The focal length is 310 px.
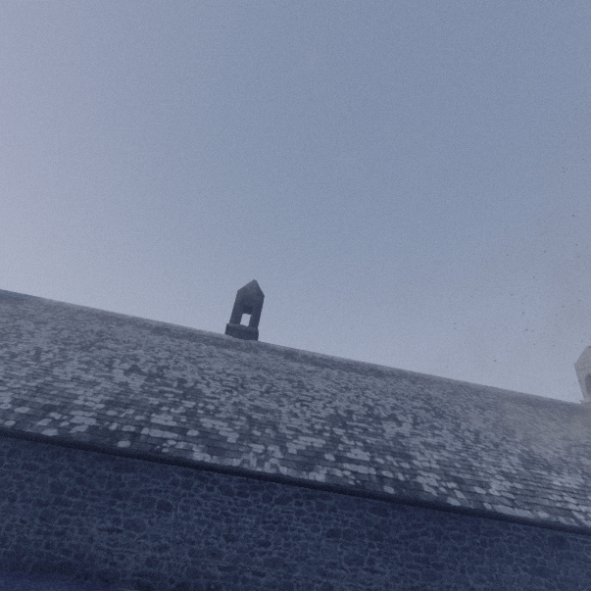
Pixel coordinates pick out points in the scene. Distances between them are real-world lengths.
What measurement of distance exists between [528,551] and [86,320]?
19621 mm

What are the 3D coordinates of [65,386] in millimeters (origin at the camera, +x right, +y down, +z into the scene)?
(-7882, 3156, 10565)

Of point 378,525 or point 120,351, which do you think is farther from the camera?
point 120,351

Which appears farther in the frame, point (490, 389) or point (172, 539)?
point (490, 389)

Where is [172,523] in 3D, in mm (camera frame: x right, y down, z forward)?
(-3265, 6101, 8292)

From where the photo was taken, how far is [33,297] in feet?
54.5

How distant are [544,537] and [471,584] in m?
2.89

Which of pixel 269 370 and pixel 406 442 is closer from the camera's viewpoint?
pixel 406 442

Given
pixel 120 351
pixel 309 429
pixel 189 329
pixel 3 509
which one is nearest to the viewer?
pixel 3 509

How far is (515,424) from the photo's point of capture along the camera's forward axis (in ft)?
49.7

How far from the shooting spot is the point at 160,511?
8.37 metres

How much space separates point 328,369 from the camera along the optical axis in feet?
55.2

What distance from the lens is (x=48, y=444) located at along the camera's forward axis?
339 inches

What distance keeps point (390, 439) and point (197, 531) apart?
23.6ft

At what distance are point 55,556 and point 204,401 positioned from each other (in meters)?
5.33

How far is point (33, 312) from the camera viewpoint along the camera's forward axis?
15.2 metres

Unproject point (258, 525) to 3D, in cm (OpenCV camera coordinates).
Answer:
(-103, 635, 861)

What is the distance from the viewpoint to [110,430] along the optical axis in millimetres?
9236

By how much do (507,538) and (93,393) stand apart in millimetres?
13823

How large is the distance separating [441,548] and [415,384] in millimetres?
8807

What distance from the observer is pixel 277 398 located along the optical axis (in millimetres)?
13043

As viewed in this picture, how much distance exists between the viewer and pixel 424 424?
13448 millimetres

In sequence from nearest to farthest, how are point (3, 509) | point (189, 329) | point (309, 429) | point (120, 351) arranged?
point (3, 509) → point (309, 429) → point (120, 351) → point (189, 329)
